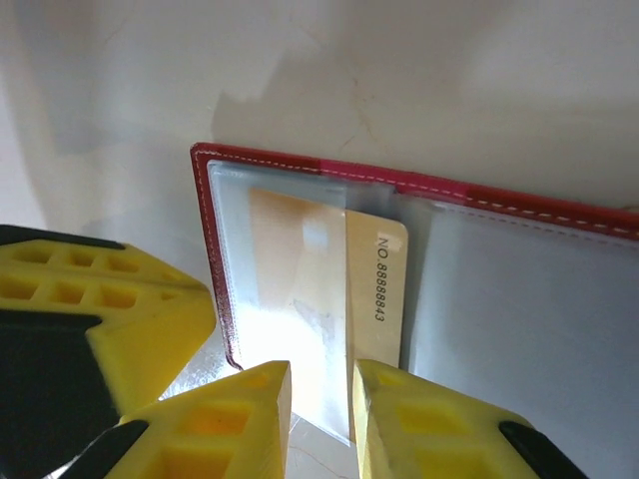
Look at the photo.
In camera coordinates, the yellow-orange credit card at [378, 289] has a depth of 10.4 cm.
Seen from the camera, point [494, 387] lies at a depth of 9.3 cm.
The distance from the camera to point [204, 222] is 15.6 cm.
Of point [83, 464] and point [198, 275], the camera is farther from point [198, 275].
